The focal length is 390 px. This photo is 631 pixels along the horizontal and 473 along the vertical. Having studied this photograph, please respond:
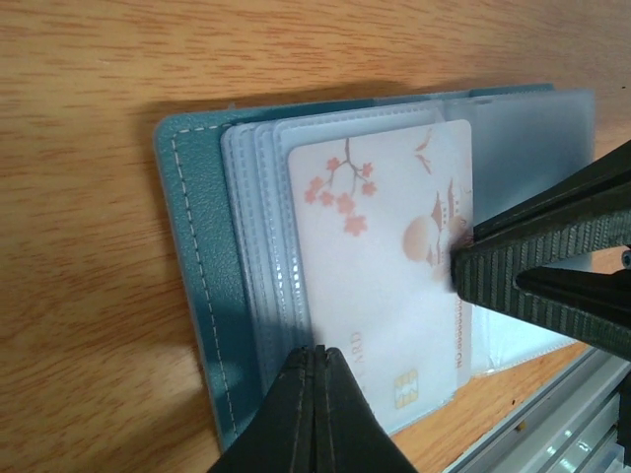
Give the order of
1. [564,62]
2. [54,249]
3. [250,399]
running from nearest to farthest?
[54,249] < [250,399] < [564,62]

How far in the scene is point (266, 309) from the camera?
88 mm

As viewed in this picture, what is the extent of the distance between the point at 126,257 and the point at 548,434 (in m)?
0.248

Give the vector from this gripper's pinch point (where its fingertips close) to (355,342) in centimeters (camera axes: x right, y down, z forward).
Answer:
(1.1, -0.6, 0.5)

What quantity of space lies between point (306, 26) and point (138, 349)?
84 millimetres

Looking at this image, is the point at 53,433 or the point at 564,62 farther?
the point at 564,62

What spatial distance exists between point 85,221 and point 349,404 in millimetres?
59

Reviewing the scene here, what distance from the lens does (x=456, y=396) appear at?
0.154 metres

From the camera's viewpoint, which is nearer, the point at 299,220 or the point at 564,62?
the point at 299,220

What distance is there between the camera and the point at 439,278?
11.0 centimetres

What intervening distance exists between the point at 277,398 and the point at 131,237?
0.042 m

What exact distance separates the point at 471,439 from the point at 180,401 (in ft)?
0.445

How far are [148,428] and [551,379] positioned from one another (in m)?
0.209

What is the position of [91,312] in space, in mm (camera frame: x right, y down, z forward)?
(-43, 15, 75)

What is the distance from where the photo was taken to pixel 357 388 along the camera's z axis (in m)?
0.072

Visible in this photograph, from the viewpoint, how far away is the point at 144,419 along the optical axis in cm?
8.3

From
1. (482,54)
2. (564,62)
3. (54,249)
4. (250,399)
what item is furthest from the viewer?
(564,62)

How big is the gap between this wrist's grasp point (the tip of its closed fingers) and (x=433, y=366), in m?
0.041

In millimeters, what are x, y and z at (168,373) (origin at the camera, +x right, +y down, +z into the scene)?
(-32, 31, 85)

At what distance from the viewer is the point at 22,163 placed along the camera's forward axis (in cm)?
6.6

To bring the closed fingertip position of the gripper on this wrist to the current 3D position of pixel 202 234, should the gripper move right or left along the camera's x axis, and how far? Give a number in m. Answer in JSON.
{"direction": "left", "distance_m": 0.023}

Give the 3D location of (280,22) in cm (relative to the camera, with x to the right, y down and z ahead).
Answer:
(-0.8, -5.0, 9.1)

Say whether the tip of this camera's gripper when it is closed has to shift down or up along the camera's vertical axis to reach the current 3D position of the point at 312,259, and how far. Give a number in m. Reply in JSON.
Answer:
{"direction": "up", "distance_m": 0.028}

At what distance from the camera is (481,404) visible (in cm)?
16.6

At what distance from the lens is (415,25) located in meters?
0.116

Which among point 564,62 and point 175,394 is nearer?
point 175,394

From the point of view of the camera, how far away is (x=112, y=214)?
75mm
